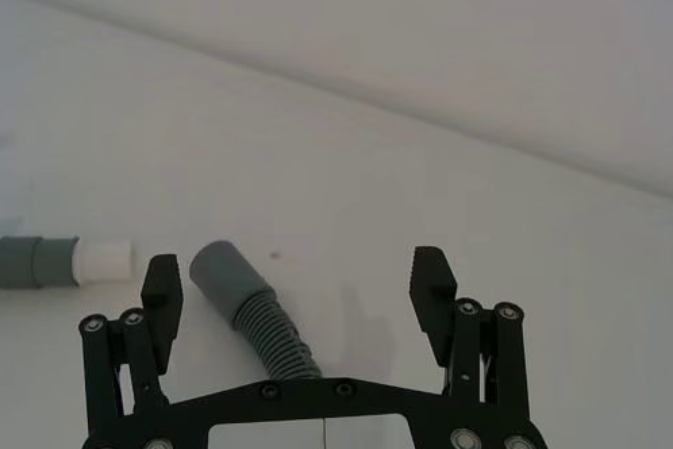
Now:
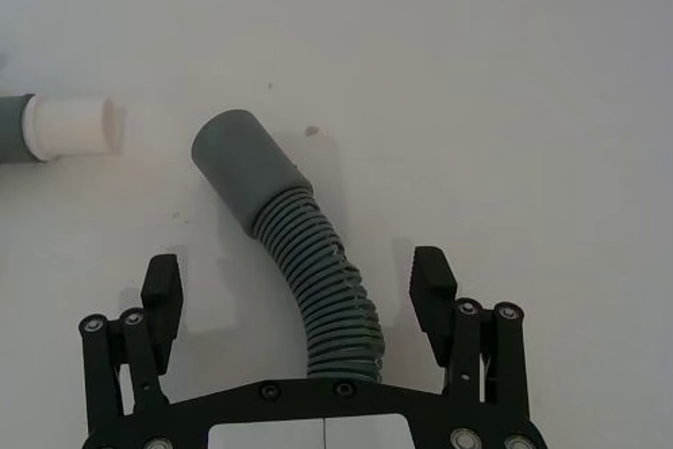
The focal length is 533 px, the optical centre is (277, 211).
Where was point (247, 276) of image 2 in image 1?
[230, 364]
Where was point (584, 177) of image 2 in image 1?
hidden
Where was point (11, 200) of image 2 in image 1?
[54, 313]
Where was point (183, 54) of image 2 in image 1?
[181, 209]
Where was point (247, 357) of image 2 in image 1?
hidden
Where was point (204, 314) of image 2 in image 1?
[199, 392]
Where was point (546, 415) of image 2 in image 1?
hidden
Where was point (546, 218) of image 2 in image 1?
hidden
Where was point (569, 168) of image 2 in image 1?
hidden
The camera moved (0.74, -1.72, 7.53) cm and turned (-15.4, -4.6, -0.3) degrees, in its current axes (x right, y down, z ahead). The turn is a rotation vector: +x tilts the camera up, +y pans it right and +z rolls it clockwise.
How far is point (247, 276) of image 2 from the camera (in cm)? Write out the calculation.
Match in image 1: (230, 364)
Lens distortion: small
Corrected for the turn = (230, 364) rotated by (15.4, 4.6, 0.3) degrees = (274, 216)
Parallax in y = 216 − 276 = -60 px
Pixels from centre = 216 − 211 = 5 px
Depth = (focal length × move down − pixels from centre × move ahead) / parallax = (533 × (-1.72) − 5 × 7.53) / (-60) = (-916.76 − 37.65) / (-60) = -954.41 / (-60) = 15.9 cm
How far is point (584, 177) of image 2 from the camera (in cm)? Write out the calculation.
Match in image 1: hidden, so can't triangulate
Estimated depth ≈ 17.7 cm
